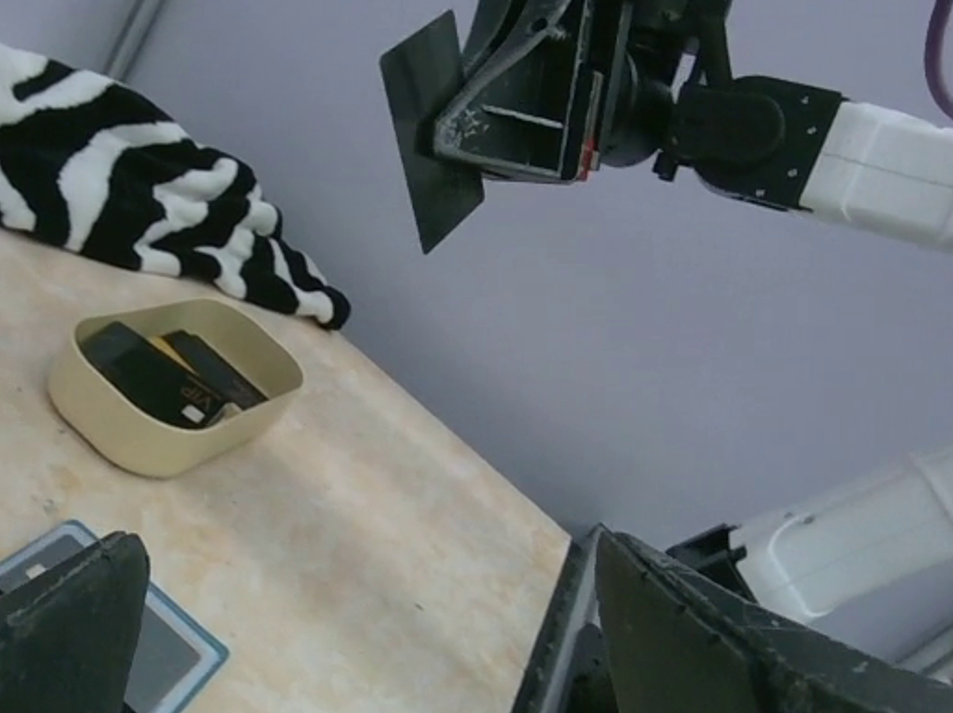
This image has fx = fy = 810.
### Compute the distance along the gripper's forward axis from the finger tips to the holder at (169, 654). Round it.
Roughly 8 centimeters.

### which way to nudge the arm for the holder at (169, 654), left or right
Left.

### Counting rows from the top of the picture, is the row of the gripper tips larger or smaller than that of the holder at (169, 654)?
Smaller.

